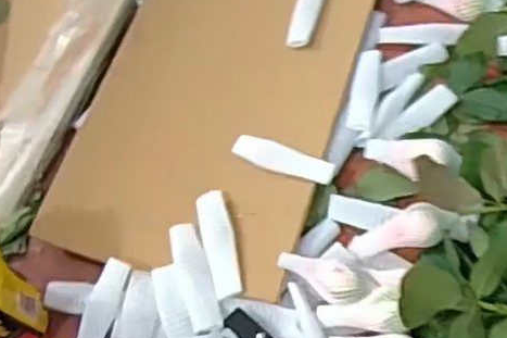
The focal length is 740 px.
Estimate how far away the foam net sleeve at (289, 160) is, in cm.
61.1
